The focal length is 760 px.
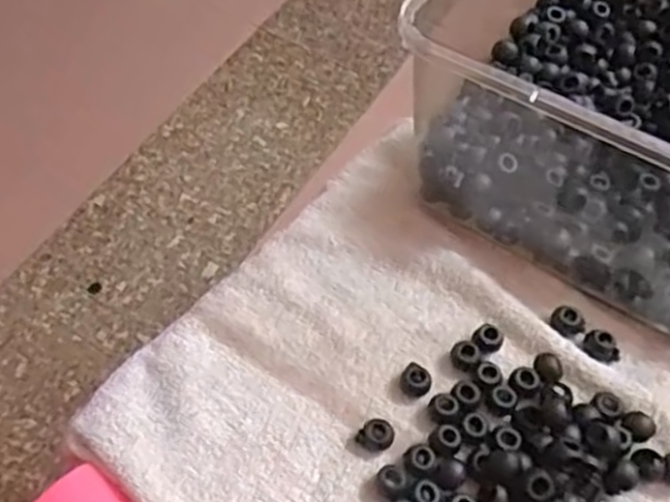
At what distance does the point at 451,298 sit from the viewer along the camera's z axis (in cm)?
43.3

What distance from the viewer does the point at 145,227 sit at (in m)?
1.047

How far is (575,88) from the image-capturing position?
18.52 inches

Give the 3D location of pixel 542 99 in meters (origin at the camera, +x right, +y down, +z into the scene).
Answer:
(0.085, -0.063, 0.323)

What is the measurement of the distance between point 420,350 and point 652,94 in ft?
0.762

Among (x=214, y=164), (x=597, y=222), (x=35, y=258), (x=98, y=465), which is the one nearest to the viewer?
(x=98, y=465)

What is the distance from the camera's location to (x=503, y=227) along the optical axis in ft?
1.417

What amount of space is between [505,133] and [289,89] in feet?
2.653

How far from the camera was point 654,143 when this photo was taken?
0.312m

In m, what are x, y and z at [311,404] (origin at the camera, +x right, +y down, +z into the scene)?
(-0.013, 0.079, 0.393)

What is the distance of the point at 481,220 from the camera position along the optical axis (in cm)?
44.0

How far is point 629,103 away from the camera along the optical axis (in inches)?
19.03

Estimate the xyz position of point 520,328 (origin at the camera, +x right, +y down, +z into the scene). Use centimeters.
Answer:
(9.9, 4.1, 42.2)

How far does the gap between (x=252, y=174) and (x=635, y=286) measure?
766mm

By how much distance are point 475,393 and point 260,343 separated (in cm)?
11.4

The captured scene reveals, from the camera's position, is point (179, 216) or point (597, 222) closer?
point (597, 222)

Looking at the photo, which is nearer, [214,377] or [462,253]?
[214,377]

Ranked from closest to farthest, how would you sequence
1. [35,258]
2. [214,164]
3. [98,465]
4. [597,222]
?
[98,465] → [597,222] → [35,258] → [214,164]

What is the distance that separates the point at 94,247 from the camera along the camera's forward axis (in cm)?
101.9

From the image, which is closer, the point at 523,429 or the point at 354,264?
the point at 523,429

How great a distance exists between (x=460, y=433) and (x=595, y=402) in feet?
0.238

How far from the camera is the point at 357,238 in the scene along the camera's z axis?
17.74 inches

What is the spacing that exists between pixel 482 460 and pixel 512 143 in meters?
0.181
